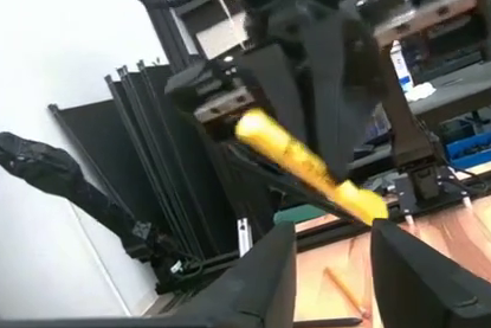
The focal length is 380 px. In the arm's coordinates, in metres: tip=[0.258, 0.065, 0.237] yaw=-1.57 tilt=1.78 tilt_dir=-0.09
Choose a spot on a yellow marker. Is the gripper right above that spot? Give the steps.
Yellow marker: pixel (259, 133)
Going straight down, the gripper lands: below the picture
Gap right in the picture ≈ -0.010 m
Gap up in the picture ≈ 0.020 m
Picture right, in the arm's axes = (cos(yaw), sin(yaw)) = (cos(-1.57), sin(-1.57)) = (0.001, -1.000)
Picture up, in the arm's axes = (-sin(yaw), cos(yaw)) = (1.000, 0.001)
Move = gap right · picture right + gap up · picture up = -0.010 · (0.001, -1.000) + 0.020 · (1.000, 0.001) = (0.020, 0.010) m
Target = tip + move = (0.258, 0.065) + (0.020, 0.010) = (0.278, 0.075) m
Length of the move = √(0.020² + 0.010²) = 0.022 m
Lined up (within 0.02 m)? 0.022 ≥ 0.02, so no
